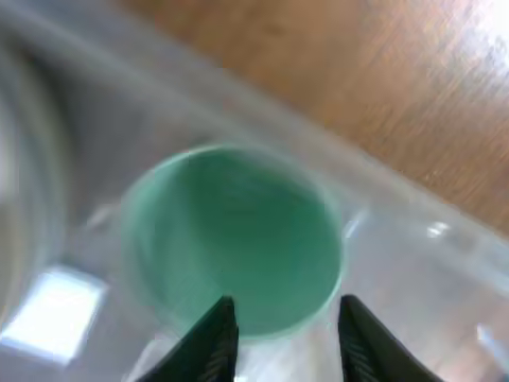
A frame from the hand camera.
Query: Give the horizontal offset in the image from the fingertips to the green cup at x=216, y=191. Use meters. Return JSON. Use signs: + is right.
Result: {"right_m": -0.040}
Query: The green cup at x=216, y=191 — how far ahead of the fingertips along the approach axis? Use meters. Return JSON.
Result: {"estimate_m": 0.098}
